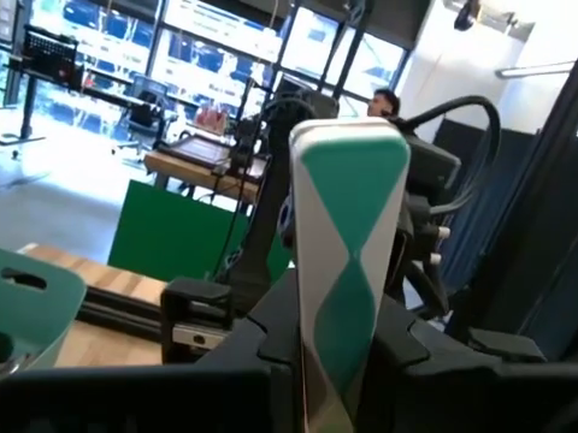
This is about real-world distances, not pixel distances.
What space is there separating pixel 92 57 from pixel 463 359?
15.980 feet

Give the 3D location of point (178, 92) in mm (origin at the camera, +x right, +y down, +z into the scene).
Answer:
(-1225, -1380, 4315)

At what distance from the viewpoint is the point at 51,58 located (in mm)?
3506

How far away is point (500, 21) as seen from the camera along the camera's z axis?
4.065 meters

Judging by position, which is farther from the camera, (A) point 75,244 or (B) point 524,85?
(B) point 524,85

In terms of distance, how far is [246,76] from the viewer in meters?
4.321

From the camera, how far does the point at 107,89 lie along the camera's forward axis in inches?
159.17

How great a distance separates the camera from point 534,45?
12.551 ft

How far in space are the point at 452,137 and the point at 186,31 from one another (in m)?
3.144

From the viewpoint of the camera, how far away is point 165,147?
1.997 metres

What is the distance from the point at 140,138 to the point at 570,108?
4057mm

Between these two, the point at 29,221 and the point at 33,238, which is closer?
the point at 33,238

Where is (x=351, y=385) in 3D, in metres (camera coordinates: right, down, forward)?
(0.012, 0.033, 0.076)

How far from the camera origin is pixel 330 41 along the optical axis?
4432 mm

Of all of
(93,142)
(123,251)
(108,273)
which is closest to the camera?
(108,273)

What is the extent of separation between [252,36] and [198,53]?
63.0cm

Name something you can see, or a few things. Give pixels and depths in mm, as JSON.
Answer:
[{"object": "broad handle", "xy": [348, 241], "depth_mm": 64}]

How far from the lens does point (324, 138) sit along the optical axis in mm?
59
